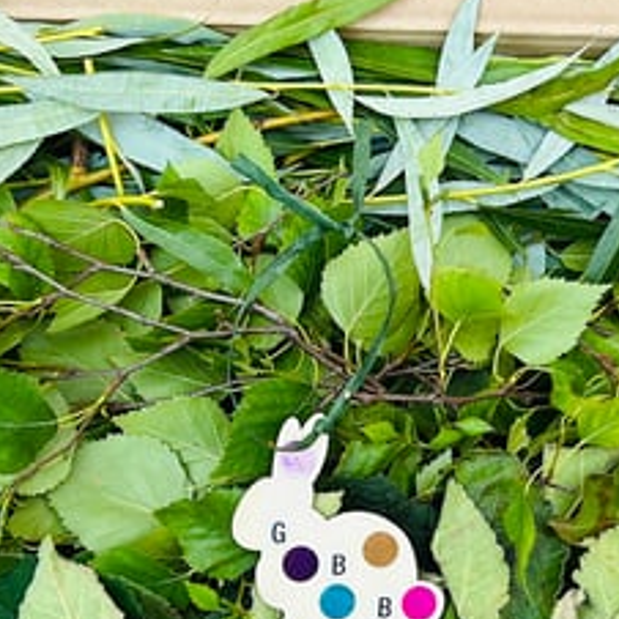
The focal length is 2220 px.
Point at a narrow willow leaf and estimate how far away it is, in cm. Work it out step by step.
Pixel: (143, 91)
Opposite edges: (15, 80), (264, 97)
Apparent span = √((264 - 15)² + (97 - 80)²) = 250 px
Physical span ≈ 8.3 cm
Depth = focal length × physical span / apparent span = 2220 × 8.3 / 250 = 73.7 cm
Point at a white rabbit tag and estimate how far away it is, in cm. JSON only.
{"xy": [330, 557], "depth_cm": 70.4}
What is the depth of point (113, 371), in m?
0.742
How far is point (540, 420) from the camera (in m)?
0.752
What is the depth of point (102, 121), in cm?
74.3
